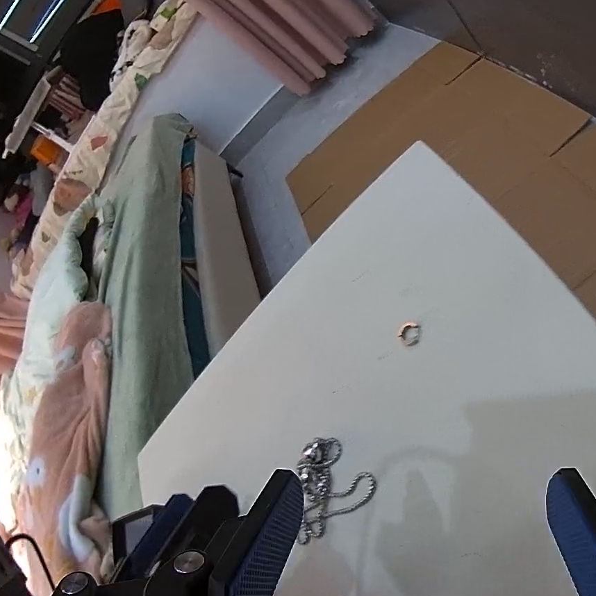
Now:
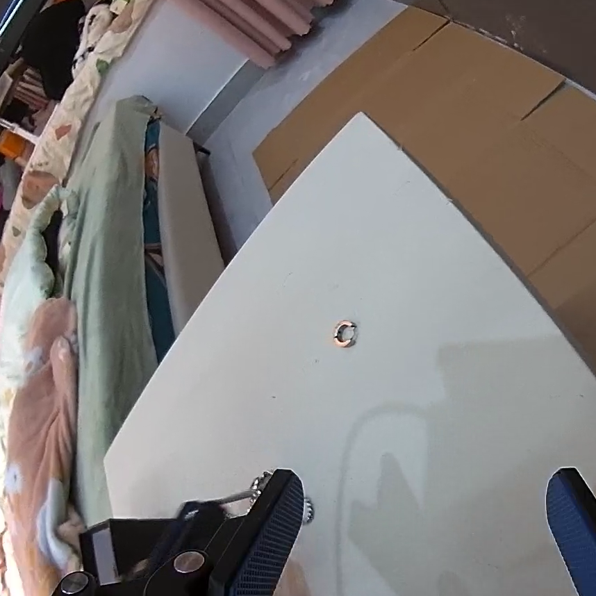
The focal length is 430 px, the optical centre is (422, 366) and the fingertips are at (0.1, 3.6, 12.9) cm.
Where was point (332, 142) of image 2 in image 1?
[394, 166]
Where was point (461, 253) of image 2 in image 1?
[518, 269]
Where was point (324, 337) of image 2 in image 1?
[389, 336]
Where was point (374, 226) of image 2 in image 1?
[437, 241]
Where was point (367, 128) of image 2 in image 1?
[426, 155]
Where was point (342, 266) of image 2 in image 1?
[407, 275]
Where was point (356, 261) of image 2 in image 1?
[420, 271]
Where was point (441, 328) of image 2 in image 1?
[501, 332]
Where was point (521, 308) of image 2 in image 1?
[574, 315]
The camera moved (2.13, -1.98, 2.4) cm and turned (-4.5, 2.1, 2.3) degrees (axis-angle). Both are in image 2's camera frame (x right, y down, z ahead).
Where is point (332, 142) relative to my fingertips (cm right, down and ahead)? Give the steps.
In image 1: (394, 166)
Lens distortion: too large to triangulate
Depth by eye ≈ 24.5 cm
Right of the camera ≈ -5.8 cm
Down from the camera ≈ -14.4 cm
From the fingertips = (right, down, depth) − fingertips = (-5.8, -14.4, 24.5) − (0.1, 3.6, 12.9) = (-5.9, -18.0, 11.6) cm
Would closing now pinch that exact spot? no
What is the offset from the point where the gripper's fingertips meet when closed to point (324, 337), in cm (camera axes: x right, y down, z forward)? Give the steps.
In image 1: (389, 336)
Lens distortion: small
Corrected for the turn = (389, 336) rotated by (4.5, -2.1, -2.3) degrees = (371, 303)
Disparity in x = 371 − 324 = 47 px
Pixels from centre = 371 − 422 = -51 px
Depth = (focal length × move right − pixels from centre × move ahead) / disparity = (430 × 2.13 − (-51) × 2.4) / 47 = (915.9 − (-122.4)) / 47 = 1038.3 / 47 = 22.1 cm
Right of the camera = (x − centre x) × depth / focal length = (324 − 422) × 22.1 / 430 = -5.0 cm
Down from the camera = (y − centre y) × depth / focal length = (337 − 366) × 22.1 / 430 = -1.5 cm
From the fingertips = (right, down, depth) − fingertips = (-5.0, -1.5, 22.1) − (0.1, 3.6, 12.9) = (-5.1, -5.1, 9.2) cm
Would closing now pinch that exact spot? no
